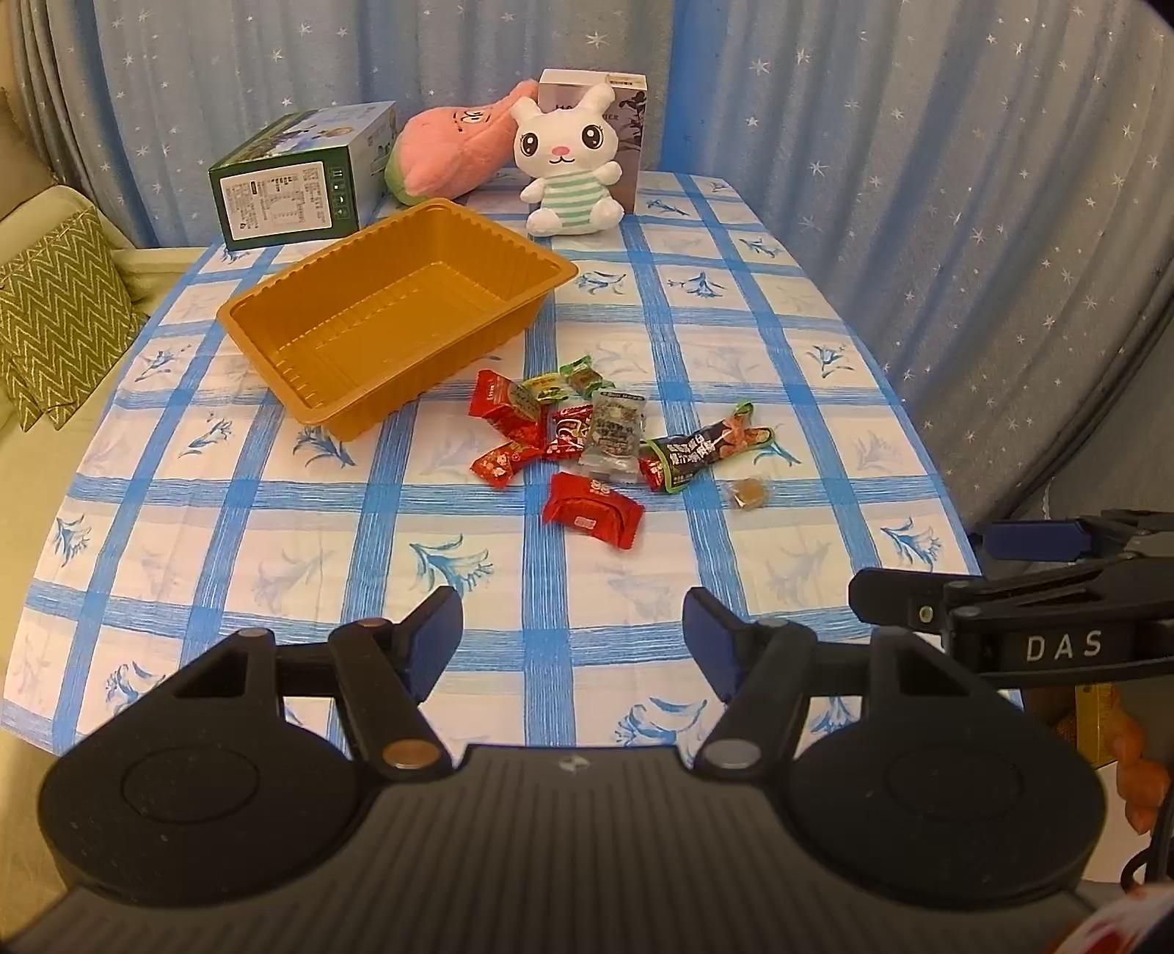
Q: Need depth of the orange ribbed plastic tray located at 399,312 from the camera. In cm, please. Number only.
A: 51.3
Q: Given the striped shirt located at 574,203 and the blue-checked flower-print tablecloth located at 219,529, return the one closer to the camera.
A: blue-checked flower-print tablecloth
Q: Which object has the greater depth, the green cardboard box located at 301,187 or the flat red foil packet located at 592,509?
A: green cardboard box
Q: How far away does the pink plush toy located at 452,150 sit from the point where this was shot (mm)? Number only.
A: 607
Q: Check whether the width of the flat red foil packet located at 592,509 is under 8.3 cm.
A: yes
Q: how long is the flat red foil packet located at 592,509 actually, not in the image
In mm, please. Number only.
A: 65
